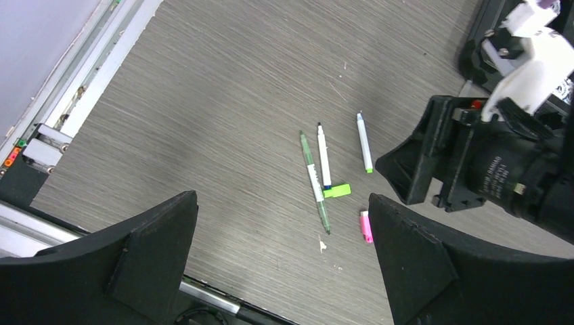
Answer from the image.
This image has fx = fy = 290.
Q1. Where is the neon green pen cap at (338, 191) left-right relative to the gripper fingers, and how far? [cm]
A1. Right by 6.8 cm.

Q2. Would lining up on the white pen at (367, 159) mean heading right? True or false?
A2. True.

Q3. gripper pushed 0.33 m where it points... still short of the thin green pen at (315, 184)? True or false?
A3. False.

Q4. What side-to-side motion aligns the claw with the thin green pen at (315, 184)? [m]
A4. Right by 0.039 m.

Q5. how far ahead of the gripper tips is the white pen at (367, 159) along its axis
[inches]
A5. 6.9 in.

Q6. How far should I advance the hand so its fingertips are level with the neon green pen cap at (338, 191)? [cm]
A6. 13.4 cm.

